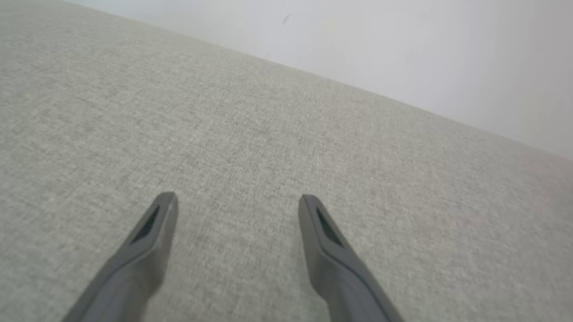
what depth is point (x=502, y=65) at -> Somewhere near 41.6 centimeters.
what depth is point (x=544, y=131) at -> Somewhere near 45.4 centimeters.
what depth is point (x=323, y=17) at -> Somewhere near 42.2 centimeters.
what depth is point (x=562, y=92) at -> Somewhere near 42.1 centimeters.
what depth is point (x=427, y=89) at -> Somewhere near 45.4 centimeters.
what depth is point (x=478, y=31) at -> Somewhere near 39.9 centimeters.
